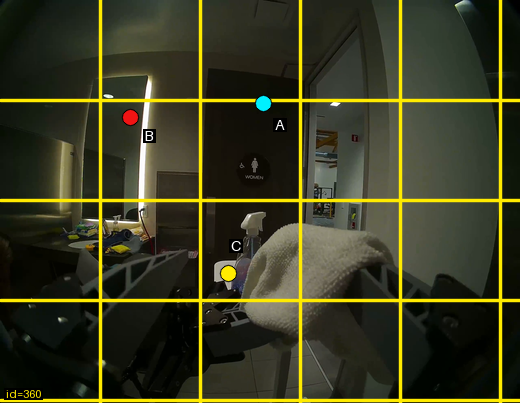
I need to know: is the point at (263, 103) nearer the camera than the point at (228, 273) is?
nope
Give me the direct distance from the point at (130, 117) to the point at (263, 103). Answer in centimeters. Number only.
129
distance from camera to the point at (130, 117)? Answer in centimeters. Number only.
178
